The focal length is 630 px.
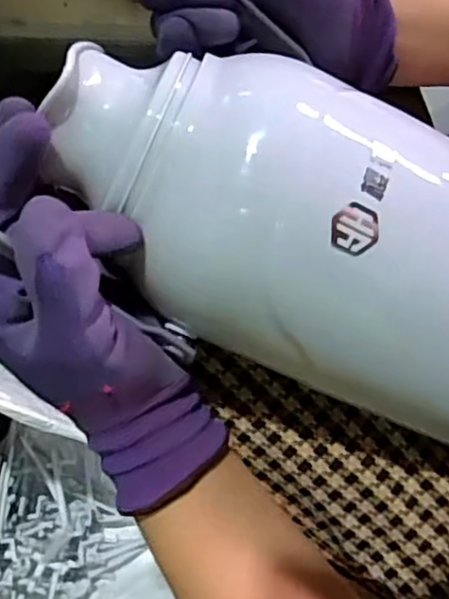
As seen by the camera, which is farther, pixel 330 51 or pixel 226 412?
pixel 226 412

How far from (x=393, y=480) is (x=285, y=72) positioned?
23.4 cm

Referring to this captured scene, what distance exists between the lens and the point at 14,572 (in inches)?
28.22

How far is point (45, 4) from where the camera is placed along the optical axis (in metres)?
0.566

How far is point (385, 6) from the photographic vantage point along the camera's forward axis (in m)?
0.331

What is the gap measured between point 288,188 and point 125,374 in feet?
0.367

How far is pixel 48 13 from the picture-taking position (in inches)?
22.33

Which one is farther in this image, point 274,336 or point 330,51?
point 330,51

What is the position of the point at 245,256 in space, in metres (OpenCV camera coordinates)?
(0.011, -0.021, 0.299)

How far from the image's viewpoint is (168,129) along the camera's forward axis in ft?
0.944

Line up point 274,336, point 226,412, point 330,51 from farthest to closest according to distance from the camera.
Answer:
point 226,412 > point 330,51 > point 274,336

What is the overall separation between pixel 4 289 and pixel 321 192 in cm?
14.8

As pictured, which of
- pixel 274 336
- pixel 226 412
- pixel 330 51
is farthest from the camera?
pixel 226 412

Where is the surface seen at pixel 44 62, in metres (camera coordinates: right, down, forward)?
(-0.171, -0.229, 0.616)

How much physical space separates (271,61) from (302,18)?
0.131 feet

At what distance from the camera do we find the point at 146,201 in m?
0.289

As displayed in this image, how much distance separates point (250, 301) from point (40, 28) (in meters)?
0.404

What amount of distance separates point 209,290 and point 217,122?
0.256 ft

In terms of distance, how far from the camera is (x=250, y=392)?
366 millimetres

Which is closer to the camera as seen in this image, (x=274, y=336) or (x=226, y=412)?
(x=274, y=336)

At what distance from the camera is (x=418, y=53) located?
0.350 m

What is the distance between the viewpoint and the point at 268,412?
1.204ft

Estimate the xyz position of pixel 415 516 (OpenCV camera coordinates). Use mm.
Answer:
(112, 125, 369)
